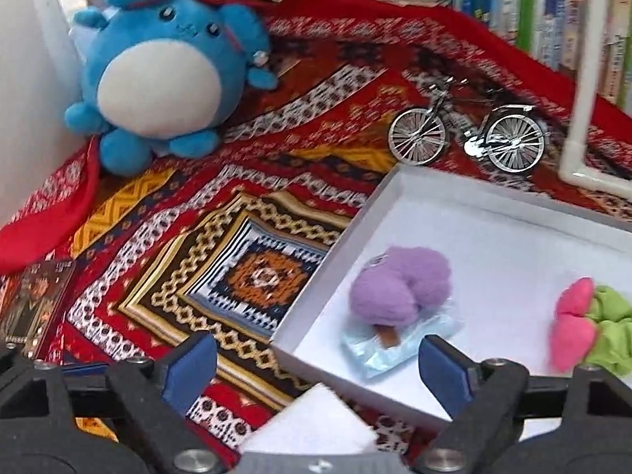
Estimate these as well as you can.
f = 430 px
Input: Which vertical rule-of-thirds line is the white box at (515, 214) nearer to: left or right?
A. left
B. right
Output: B
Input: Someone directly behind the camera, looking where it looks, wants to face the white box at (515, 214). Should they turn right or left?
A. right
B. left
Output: A
